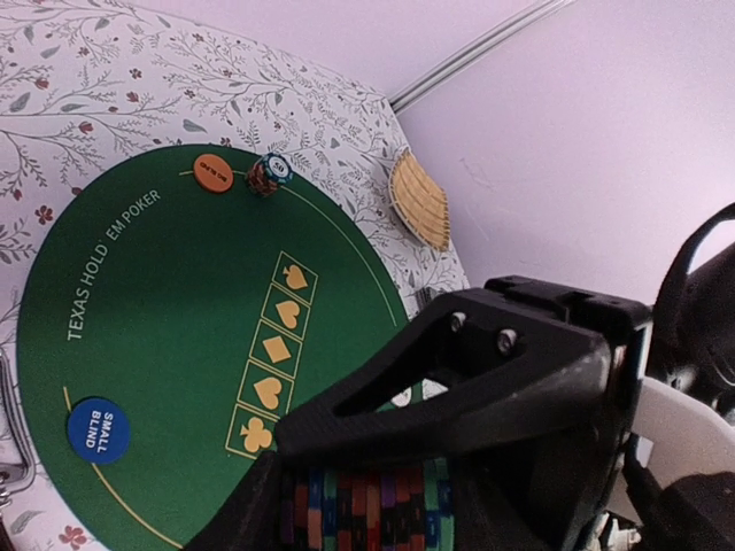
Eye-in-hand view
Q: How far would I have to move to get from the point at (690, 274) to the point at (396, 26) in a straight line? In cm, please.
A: Close to 69 centimeters.
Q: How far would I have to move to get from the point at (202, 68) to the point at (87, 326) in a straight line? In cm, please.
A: Close to 37 centimeters.
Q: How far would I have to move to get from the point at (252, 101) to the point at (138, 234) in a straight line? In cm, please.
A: Close to 28 centimeters.
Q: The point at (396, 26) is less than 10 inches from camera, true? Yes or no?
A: no
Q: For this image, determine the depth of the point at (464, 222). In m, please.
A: 0.85 meters from the camera.
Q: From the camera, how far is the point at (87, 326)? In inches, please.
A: Estimated at 10 inches.
